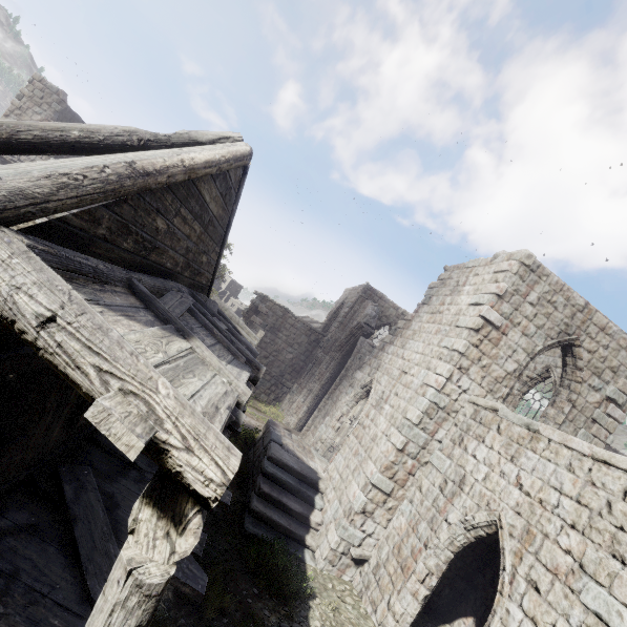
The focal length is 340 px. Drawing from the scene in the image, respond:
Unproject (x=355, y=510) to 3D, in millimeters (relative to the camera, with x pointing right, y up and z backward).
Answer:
(1177, -5591, -9554)

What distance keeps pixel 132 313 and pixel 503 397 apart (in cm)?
1031

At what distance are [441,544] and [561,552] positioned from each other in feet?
8.81

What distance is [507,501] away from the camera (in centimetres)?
723

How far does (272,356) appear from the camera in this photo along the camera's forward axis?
2348cm

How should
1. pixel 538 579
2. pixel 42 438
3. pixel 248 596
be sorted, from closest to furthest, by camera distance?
pixel 42 438 → pixel 538 579 → pixel 248 596

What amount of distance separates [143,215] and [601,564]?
337 inches

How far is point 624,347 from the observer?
10.9 metres

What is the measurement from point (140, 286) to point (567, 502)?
8.20m

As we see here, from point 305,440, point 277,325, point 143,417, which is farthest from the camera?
point 277,325

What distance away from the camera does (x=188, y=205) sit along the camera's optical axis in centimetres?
553

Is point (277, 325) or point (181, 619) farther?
point (277, 325)

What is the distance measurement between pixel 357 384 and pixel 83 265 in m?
12.8

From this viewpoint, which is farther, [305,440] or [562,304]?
[305,440]

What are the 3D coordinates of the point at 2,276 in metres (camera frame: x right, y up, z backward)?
(-2.08, 0.24, -2.21)

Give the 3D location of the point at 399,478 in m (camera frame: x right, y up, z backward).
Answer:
(2.47, -4.77, -9.77)

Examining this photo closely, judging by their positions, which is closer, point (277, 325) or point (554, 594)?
point (554, 594)

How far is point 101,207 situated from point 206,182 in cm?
230

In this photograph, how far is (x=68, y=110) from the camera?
922 inches

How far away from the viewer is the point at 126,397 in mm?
2297

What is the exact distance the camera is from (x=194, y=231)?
254 inches

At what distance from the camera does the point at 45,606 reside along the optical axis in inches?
133

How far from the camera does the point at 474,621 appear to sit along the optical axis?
945cm
